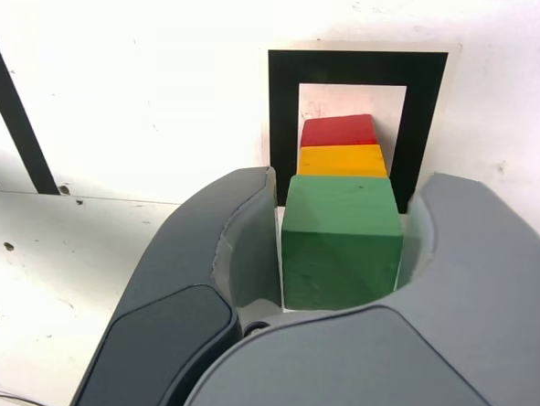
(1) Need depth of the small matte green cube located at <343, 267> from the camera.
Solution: 12.1 cm
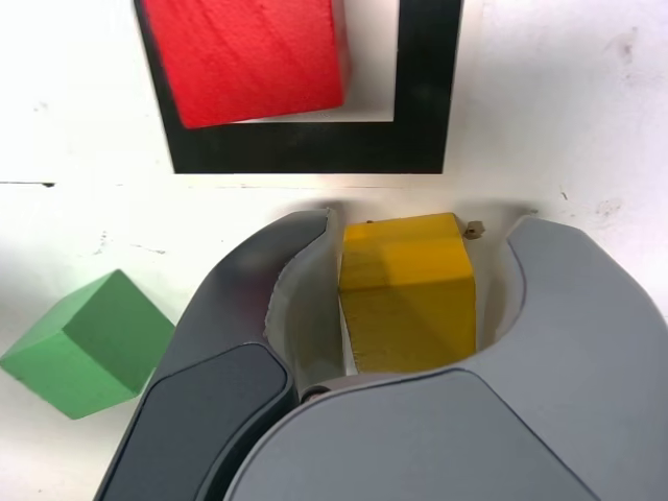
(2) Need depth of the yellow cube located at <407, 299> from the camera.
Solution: 11.9 cm
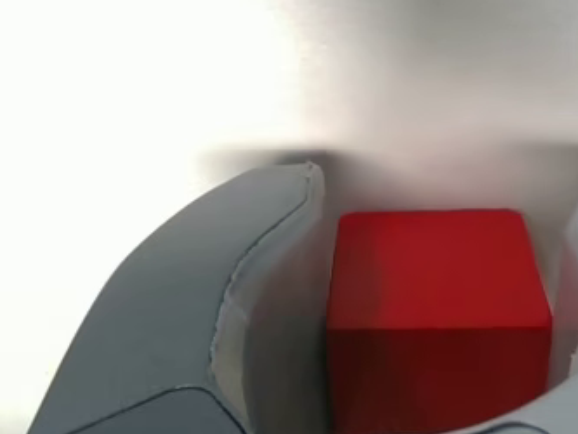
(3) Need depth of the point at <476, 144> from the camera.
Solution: 13.9 cm
